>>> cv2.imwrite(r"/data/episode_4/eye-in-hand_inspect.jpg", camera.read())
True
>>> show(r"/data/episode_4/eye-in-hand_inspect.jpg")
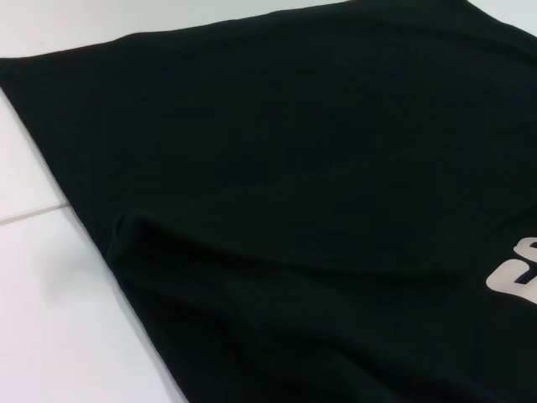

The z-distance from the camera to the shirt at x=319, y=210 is 315 millimeters.
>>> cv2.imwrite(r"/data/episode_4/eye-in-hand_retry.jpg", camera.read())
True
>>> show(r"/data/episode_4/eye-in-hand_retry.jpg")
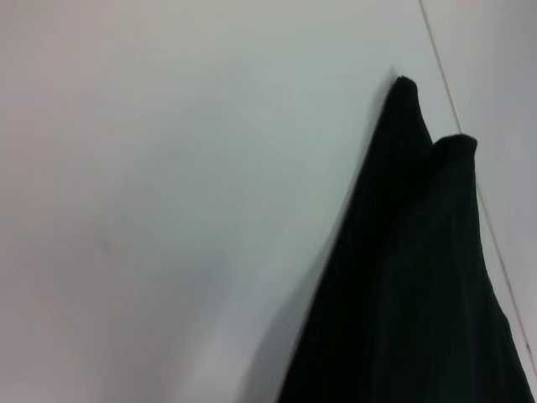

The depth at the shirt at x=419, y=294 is 240 millimeters.
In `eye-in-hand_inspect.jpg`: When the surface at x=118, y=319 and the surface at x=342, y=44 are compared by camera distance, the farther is the surface at x=342, y=44.
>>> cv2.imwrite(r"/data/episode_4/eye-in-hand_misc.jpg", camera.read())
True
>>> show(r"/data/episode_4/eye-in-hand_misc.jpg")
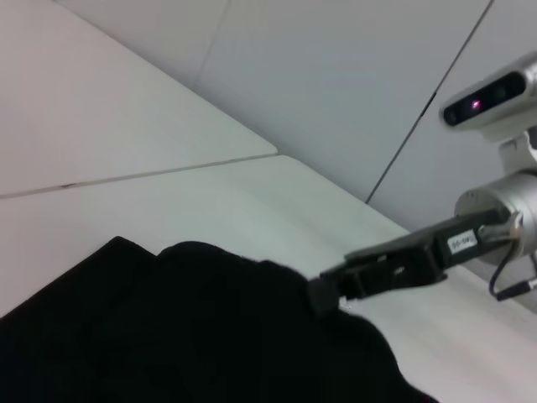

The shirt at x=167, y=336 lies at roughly 329 millimeters from the camera.
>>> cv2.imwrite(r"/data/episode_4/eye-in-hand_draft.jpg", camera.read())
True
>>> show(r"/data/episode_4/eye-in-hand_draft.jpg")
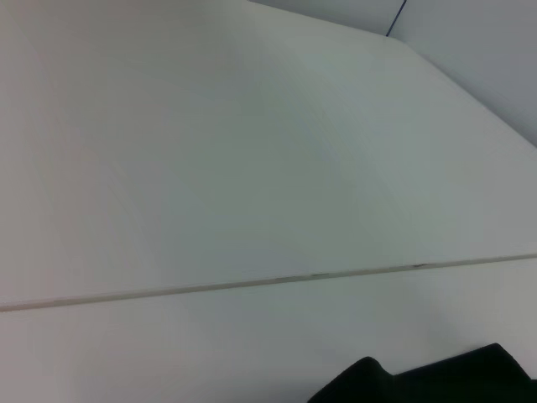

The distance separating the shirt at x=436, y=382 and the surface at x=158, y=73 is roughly 379 millimeters.
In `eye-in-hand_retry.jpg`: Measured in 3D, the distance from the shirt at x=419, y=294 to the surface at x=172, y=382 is 135 millimeters.
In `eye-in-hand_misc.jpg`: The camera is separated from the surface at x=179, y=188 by 556 millimeters.
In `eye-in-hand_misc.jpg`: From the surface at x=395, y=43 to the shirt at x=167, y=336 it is 619 millimeters.
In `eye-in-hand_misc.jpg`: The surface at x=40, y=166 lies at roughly 458 millimeters from the camera.
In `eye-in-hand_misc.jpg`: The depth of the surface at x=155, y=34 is 947 millimeters.
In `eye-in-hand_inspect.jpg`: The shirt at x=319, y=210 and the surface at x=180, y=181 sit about 90 millimeters from each other.
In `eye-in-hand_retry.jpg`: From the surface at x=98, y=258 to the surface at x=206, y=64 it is 72 millimeters.
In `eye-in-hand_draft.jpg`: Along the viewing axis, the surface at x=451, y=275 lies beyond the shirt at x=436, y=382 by 118 millimeters.
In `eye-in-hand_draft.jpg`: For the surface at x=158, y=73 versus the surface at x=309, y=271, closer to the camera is the surface at x=309, y=271.
